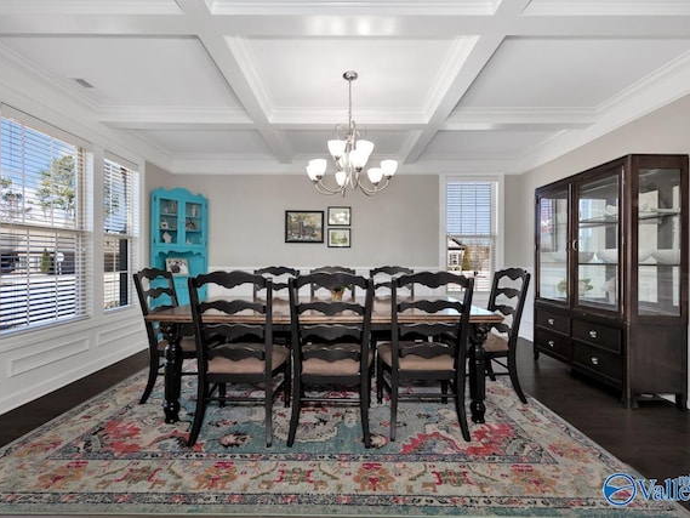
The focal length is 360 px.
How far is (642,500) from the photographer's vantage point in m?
1.73

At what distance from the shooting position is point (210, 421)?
8.10ft

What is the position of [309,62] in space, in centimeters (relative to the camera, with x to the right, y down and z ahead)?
(-27, -151, 276)

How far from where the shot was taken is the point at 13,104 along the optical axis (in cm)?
275

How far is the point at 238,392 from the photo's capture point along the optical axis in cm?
301

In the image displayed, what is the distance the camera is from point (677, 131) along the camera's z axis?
2.91 meters

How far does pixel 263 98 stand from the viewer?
3.33m

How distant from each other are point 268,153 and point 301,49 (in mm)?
2660

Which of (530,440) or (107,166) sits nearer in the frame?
(530,440)

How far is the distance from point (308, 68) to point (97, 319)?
125 inches

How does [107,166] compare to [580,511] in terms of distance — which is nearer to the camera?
[580,511]

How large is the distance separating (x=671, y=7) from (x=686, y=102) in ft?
3.74

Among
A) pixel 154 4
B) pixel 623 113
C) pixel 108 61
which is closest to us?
pixel 154 4

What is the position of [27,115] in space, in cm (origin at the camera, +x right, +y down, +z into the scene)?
(-257, -116, 288)

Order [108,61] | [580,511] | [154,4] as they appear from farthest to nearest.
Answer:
[108,61], [154,4], [580,511]

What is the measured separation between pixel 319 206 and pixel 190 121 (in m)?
2.20

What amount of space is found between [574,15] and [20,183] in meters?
4.03

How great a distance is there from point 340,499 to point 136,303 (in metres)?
3.70

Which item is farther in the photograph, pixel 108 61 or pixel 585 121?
pixel 585 121

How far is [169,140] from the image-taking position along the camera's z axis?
4.63 metres

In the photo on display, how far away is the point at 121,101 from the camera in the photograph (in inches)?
138

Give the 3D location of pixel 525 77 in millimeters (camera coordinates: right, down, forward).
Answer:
(1485, -1496, 2982)

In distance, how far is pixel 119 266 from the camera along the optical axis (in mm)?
4167
